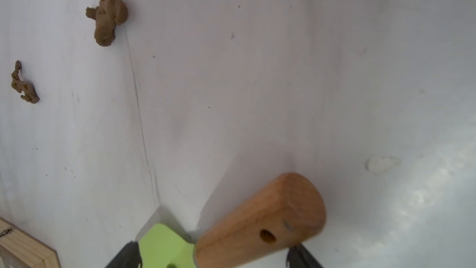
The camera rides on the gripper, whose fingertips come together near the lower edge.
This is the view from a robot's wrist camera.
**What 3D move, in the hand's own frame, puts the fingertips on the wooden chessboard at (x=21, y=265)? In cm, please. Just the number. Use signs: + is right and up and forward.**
-22.7, -16.3, +10.5

